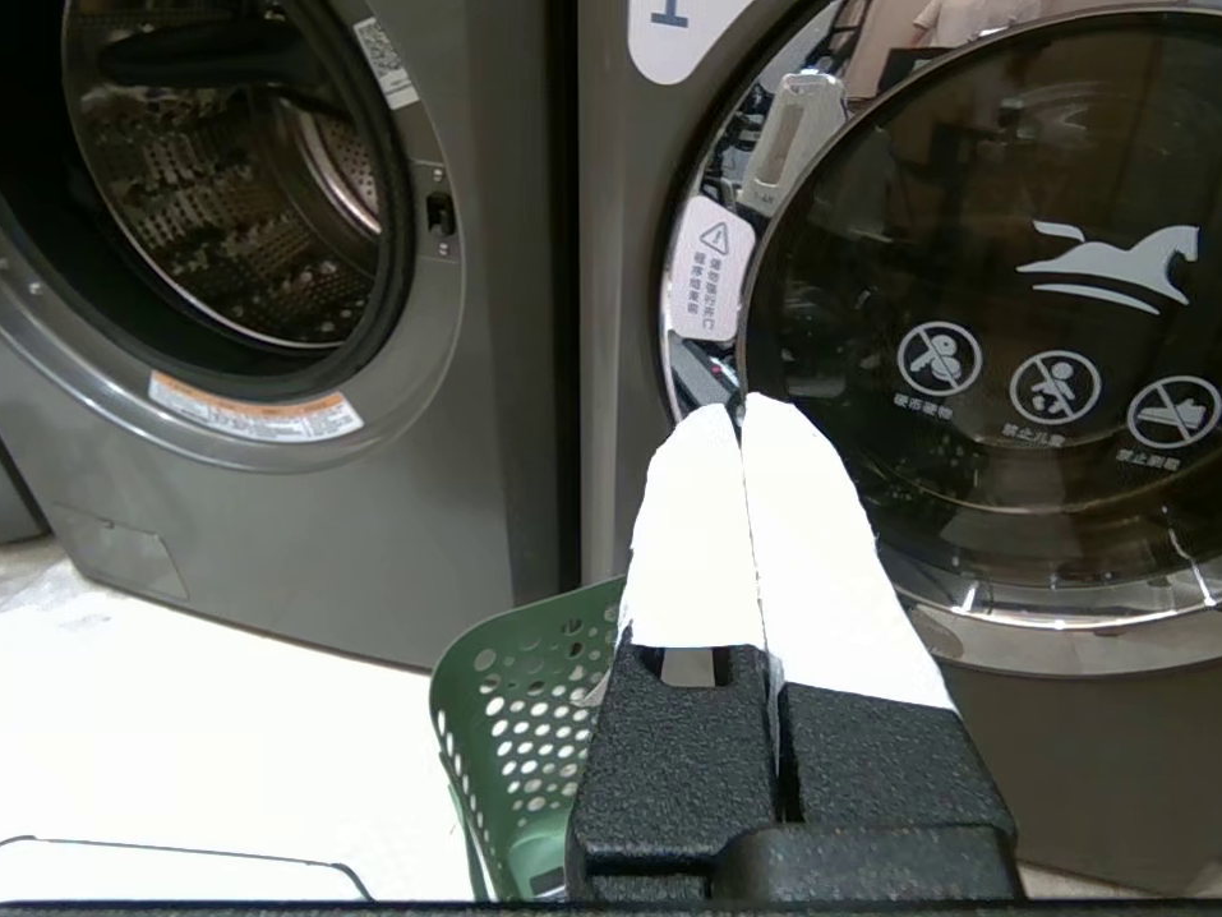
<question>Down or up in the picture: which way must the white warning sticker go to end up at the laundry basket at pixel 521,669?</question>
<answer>Down</answer>
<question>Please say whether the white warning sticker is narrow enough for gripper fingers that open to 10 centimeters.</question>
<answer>Yes</answer>
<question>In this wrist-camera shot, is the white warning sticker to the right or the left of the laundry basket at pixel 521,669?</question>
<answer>Right</answer>
